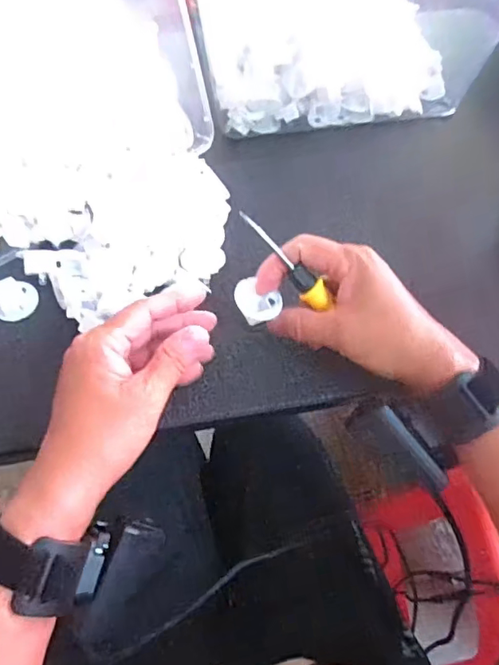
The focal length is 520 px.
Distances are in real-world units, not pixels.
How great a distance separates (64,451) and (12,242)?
202 mm

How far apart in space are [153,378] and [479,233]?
0.532 m

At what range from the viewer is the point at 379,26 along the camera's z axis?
1.756ft

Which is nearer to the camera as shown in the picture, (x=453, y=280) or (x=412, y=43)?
(x=412, y=43)

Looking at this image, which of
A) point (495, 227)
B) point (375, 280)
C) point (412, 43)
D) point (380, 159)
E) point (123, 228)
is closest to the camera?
point (375, 280)

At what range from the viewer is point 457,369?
303 millimetres

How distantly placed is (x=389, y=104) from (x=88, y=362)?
0.400 meters

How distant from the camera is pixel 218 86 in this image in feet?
1.611

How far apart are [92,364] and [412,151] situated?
23.44 inches

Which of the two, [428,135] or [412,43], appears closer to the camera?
[412,43]

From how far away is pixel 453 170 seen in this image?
684 mm

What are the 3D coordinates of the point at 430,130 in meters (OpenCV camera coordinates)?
(0.245, -0.273, 0.697)

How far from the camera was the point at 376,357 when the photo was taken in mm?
318

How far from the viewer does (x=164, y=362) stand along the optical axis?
0.304 metres

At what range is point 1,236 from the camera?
39.9cm

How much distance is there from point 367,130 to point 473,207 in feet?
0.653

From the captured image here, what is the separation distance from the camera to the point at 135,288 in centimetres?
38.3

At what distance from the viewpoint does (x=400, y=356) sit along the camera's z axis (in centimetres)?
31.3

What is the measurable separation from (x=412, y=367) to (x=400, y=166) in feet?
1.675

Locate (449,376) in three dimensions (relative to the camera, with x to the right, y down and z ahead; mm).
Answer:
(117, 26, 303)

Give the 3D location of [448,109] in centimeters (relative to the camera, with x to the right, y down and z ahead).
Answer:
(20.7, -23.2, 53.7)

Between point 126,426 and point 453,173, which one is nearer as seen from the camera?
point 126,426

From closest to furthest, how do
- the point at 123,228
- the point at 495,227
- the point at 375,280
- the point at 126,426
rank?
1. the point at 126,426
2. the point at 375,280
3. the point at 123,228
4. the point at 495,227
